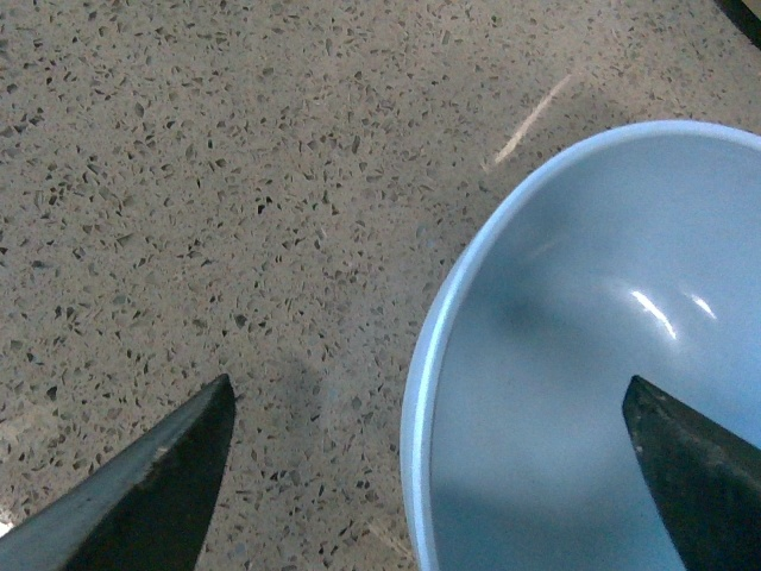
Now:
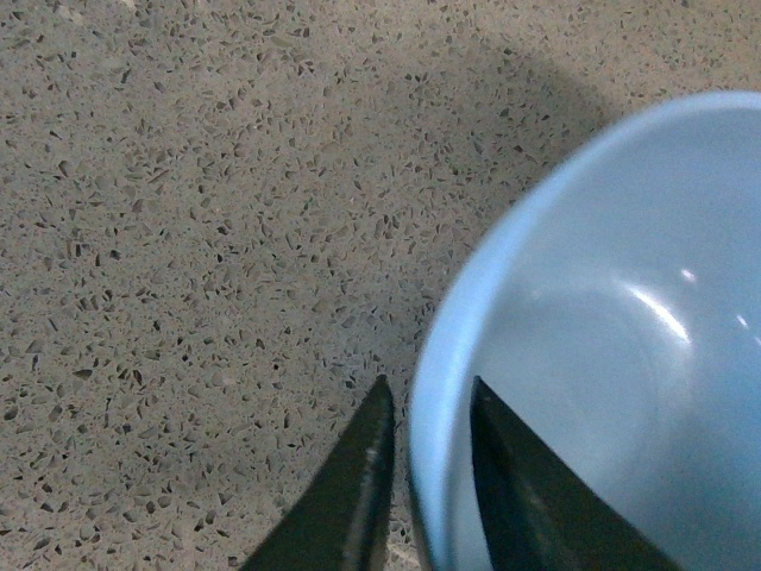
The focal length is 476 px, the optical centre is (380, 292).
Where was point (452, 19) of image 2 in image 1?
out of view
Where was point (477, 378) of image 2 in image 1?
on the gripper
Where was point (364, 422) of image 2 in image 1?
on the gripper
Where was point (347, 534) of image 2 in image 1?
on the gripper
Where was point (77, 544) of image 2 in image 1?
out of view
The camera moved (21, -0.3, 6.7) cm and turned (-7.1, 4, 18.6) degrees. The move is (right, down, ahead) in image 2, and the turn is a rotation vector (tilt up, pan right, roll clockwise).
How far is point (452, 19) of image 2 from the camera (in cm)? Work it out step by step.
Match in image 1: out of view, so can't triangulate
Depth ≈ 14.4 cm
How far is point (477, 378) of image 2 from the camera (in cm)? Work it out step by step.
Match in image 1: it moves with the camera, so can't triangulate
Depth ≈ 9.9 cm
